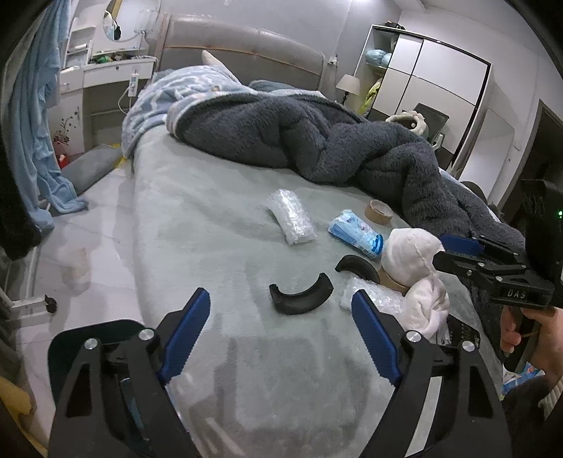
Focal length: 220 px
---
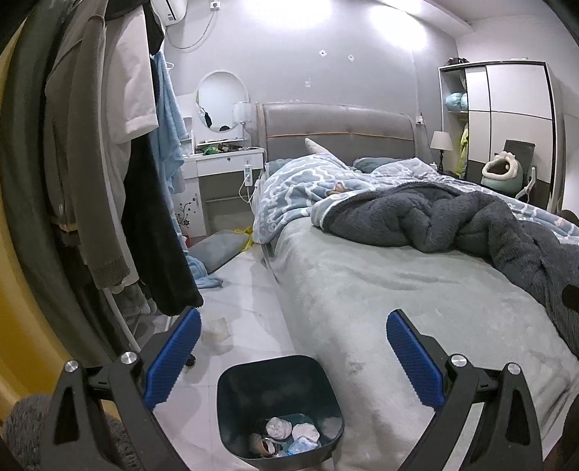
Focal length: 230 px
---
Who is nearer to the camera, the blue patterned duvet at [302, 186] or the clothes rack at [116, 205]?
clothes rack
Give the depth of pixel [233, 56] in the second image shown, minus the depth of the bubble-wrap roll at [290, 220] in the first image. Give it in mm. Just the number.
1278
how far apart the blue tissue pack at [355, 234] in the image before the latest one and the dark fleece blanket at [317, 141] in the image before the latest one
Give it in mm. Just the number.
208
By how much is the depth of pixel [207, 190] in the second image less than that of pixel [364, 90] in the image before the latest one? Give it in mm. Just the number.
324
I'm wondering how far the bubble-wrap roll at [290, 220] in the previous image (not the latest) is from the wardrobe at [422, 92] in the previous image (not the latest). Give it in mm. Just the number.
2341
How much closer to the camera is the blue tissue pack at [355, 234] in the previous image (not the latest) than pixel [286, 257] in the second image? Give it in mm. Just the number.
515
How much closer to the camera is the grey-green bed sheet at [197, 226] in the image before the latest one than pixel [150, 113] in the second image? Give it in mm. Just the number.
162
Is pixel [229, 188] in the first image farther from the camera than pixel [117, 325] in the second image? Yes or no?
No
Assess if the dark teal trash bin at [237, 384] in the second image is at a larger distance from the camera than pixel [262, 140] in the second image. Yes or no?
No
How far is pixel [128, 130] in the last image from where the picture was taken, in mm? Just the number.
373
